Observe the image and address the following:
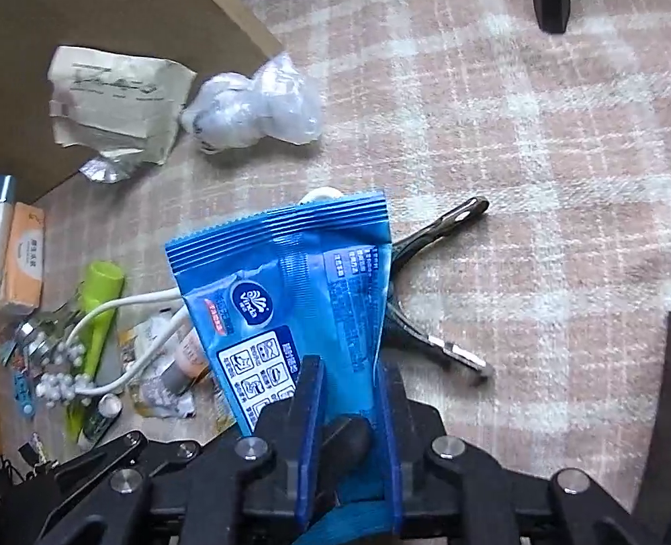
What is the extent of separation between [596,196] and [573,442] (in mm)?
90

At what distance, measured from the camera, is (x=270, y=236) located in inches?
4.87

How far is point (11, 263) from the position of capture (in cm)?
32.0

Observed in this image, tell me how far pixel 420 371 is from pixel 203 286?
87 mm

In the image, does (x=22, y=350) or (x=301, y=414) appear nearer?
(x=301, y=414)

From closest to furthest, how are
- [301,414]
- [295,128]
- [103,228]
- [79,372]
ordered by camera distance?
1. [301,414]
2. [295,128]
3. [79,372]
4. [103,228]

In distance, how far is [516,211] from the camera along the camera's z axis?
0.14m

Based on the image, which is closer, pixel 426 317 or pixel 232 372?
pixel 232 372

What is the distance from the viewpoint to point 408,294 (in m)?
0.16

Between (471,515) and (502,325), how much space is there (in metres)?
0.09

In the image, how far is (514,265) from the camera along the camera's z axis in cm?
14.1

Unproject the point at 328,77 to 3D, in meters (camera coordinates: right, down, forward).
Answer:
(-0.004, -0.099, 0.194)

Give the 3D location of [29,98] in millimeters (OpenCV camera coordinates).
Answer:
(-231, -128, 226)

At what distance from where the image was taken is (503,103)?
14.8cm

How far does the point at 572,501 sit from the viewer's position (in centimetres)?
5.9

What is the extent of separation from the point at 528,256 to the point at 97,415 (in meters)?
0.29

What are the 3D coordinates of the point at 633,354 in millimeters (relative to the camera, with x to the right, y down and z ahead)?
(103, 29, 115)

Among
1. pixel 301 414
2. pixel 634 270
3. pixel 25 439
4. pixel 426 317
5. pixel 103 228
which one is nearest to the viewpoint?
pixel 301 414

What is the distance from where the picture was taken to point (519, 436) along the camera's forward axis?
0.433 feet

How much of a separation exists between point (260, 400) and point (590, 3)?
208 mm

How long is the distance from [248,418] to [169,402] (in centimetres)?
12.7

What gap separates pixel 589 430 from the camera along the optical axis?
0.390ft

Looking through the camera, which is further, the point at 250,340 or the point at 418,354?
the point at 418,354
